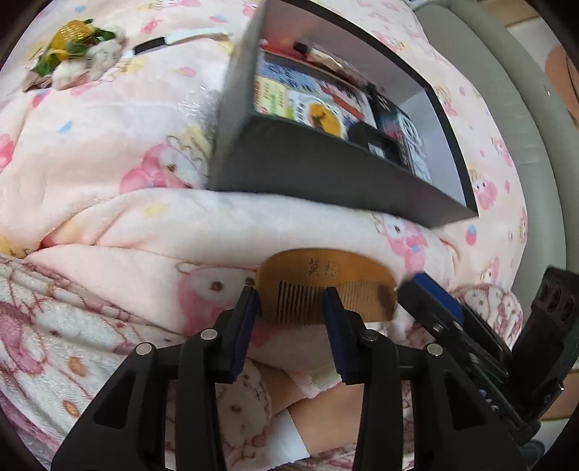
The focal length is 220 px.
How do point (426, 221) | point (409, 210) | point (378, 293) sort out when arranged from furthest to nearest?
point (426, 221)
point (409, 210)
point (378, 293)

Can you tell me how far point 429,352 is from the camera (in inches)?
2.46

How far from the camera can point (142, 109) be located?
130 millimetres

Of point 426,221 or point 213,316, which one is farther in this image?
point 426,221

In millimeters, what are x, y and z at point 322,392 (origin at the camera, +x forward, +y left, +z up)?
(196, -38, -167)

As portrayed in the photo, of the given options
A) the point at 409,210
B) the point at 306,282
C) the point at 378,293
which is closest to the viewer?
the point at 306,282

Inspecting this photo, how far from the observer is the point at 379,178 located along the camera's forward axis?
130 millimetres

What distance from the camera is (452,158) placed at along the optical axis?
24.1 centimetres

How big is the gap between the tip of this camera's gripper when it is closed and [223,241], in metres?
0.052

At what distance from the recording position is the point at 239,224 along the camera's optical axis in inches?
5.57

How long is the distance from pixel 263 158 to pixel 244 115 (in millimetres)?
29

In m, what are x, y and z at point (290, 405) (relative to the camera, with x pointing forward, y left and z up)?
(0.190, -0.003, -0.181)

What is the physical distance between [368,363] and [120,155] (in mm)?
183

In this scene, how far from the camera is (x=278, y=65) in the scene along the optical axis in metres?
0.182

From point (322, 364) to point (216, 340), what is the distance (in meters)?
0.111

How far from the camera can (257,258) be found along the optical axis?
143mm

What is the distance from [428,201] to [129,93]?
28.2cm

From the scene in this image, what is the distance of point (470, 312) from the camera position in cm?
13.6

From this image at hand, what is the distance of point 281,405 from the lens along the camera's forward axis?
17.0 centimetres

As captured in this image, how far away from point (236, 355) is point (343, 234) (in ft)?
0.385

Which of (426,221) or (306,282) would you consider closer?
(306,282)

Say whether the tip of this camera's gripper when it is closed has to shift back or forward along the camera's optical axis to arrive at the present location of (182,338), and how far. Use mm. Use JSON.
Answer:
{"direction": "back", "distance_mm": 20}

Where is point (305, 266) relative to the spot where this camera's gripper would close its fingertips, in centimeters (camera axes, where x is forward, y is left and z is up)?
(0.3, -1.1, 1.7)

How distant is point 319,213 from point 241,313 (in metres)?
0.095

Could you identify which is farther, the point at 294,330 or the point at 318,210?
the point at 318,210

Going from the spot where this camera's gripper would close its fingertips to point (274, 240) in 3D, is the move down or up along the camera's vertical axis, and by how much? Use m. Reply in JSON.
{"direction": "up", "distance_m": 0.033}

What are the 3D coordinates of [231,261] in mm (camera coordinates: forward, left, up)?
(138, 35, -15)
